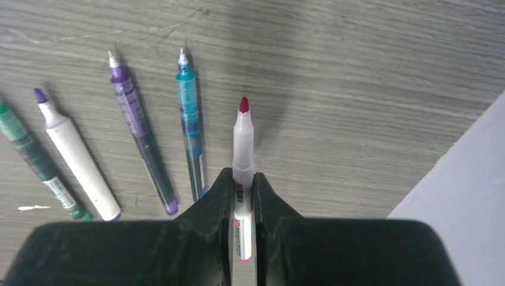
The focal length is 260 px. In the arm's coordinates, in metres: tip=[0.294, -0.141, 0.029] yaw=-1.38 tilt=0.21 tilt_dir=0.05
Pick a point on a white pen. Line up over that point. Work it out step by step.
White pen: at (242, 165)
Where the gripper would land: (243, 154)
Error right in the image ≈ 0.000 m
Error up in the image ≈ 0.025 m (measured in the arm's xy plane; from this camera angle, the point appears below the landing spot)
Image right, in the arm's axes = (cos(yaw), sin(yaw)) = (cos(-1.38), sin(-1.38)) = (0.190, -0.982)
Image up, in the arm's axes = (-sin(yaw), cos(yaw)) = (0.982, 0.190)
Move = error right × image right + error up × image up = 0.000 × (0.190, -0.982) + 0.025 × (0.982, 0.190) = (0.025, 0.005) m
New position = tip + move = (0.294, -0.141) + (0.025, 0.005) = (0.319, -0.136) m
Distance to move = √(0.025² + 0.005²) = 0.025 m
Already lined up (within 0.02 m)? 0.025 ≥ 0.02, so no
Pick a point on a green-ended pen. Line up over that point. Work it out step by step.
Green-ended pen: at (28, 148)
Where the gripper would land: (243, 154)
Error right in the image ≈ -0.127 m
Error up in the image ≈ 0.012 m
Image right, in the arm's axes = (cos(yaw), sin(yaw)) = (cos(-1.38), sin(-1.38)) = (0.190, -0.982)
Image up, in the arm's axes = (-sin(yaw), cos(yaw)) = (0.982, 0.190)
Move = error right × image right + error up × image up = -0.127 × (0.190, -0.982) + 0.012 × (0.982, 0.190) = (-0.012, 0.127) m
New position = tip + move = (0.294, -0.141) + (-0.012, 0.127) = (0.282, -0.014) m
Distance to move = √((-0.012)² + 0.127²) = 0.128 m
Already lined up (within 0.02 m)? 0.128 ≥ 0.02, so no
